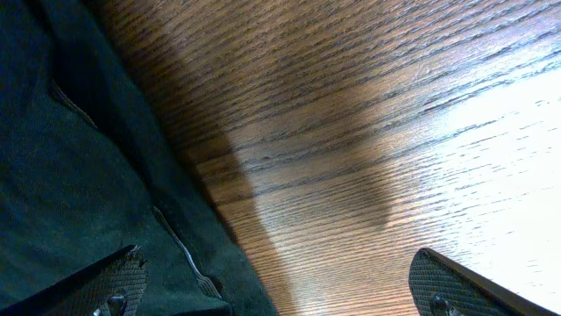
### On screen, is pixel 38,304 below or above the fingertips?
Below.

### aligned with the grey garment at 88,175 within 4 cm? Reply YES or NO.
NO.

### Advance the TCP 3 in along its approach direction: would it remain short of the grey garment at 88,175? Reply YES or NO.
NO.

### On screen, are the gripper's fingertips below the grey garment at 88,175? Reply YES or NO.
YES.

